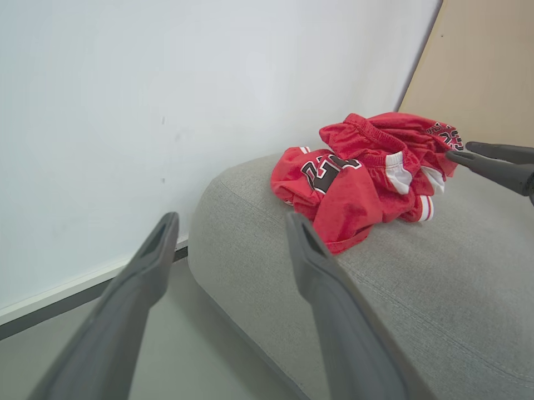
(1) Right or left? Which way must the dark baseboard at <21, 325> be moved for it to appear horizontally centred in the photo?
Solution: right
(2) What horizontal direction, left or right, takes the dark baseboard at <21, 325> to the clothing in this picture?
Solution: right
(3) Is the gripper opening of 0.09 meters wide enough to fit around the clothing?
Solution: no
(4) vertically in the picture, does the dark baseboard at <21, 325> go down or up to reach the clothing?
Solution: up
